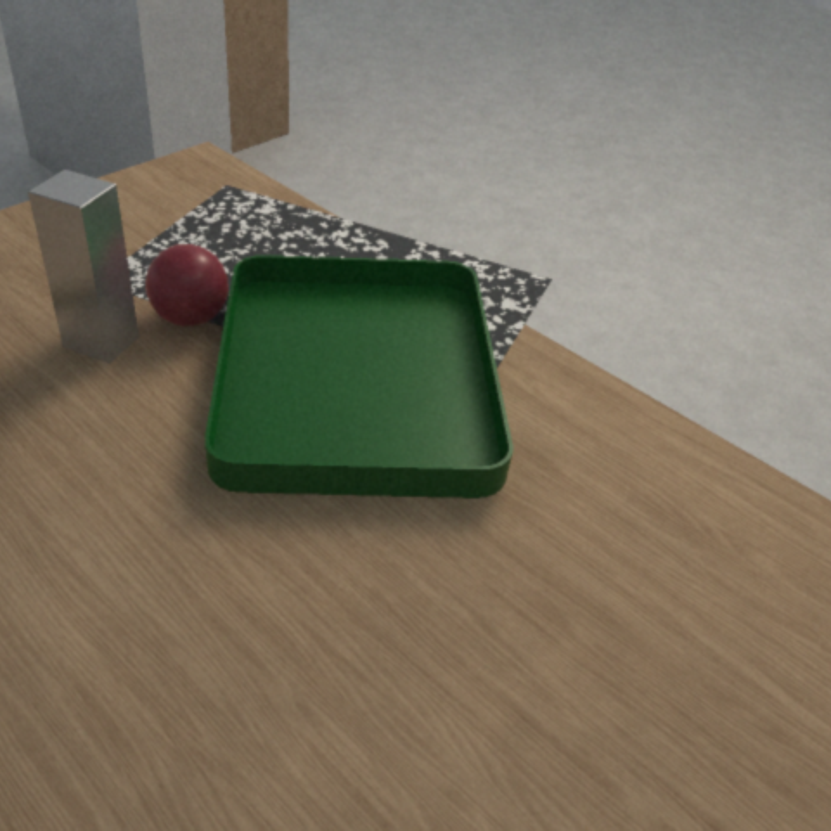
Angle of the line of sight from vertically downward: 48 degrees
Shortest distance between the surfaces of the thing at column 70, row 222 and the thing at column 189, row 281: 1.5 centimeters
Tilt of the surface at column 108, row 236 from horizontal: 90 degrees
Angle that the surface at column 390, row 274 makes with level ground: 90 degrees
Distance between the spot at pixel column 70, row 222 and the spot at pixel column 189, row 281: 11.1 centimeters
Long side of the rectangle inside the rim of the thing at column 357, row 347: 26.6 centimeters
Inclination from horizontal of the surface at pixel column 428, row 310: 0 degrees
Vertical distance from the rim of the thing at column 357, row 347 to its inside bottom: 2.7 centimeters
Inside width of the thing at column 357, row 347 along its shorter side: 21.6 centimeters
